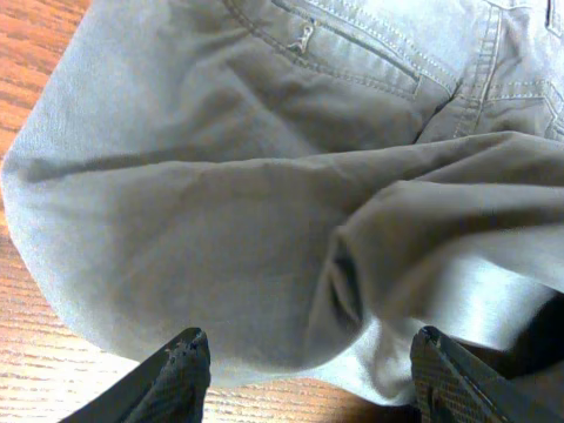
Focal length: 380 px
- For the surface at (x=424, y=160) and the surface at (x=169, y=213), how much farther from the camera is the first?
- 26 mm, approximately.
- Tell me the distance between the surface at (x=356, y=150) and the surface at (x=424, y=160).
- Estimated: 38 mm.
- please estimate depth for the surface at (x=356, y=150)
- 200 mm.
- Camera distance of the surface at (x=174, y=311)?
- It's about 168 mm away.
